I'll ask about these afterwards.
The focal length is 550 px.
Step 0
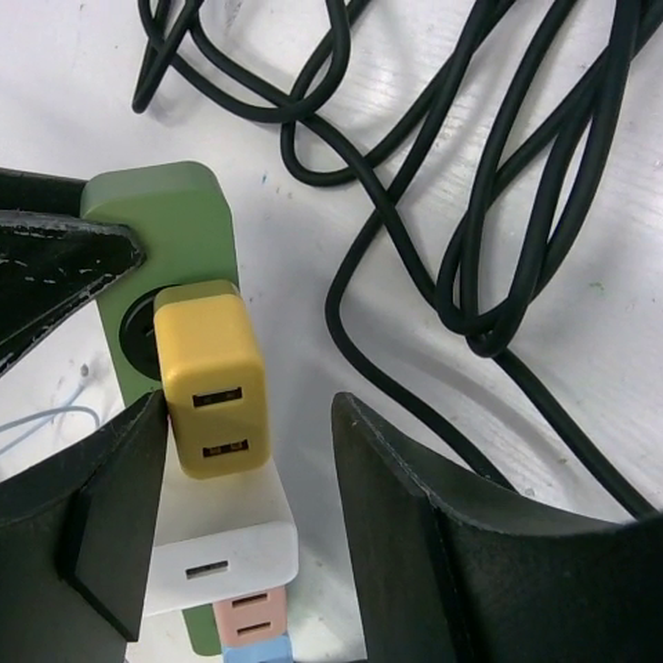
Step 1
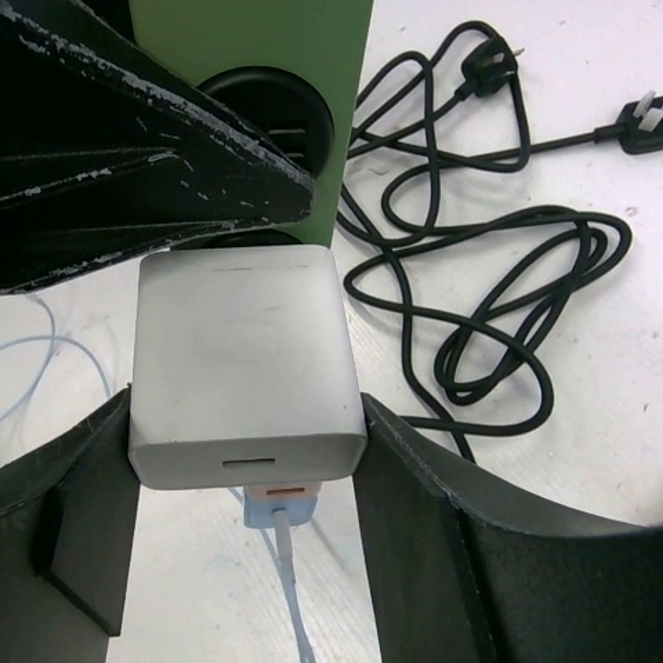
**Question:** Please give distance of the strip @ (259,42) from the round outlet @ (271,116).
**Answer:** 1.5 cm

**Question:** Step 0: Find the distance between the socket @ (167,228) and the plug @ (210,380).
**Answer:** 5.2 cm

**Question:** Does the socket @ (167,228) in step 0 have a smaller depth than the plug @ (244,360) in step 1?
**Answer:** no

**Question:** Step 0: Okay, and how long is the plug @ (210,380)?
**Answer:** 5.0 cm

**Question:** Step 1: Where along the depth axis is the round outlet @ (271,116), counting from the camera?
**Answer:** 11.4 cm

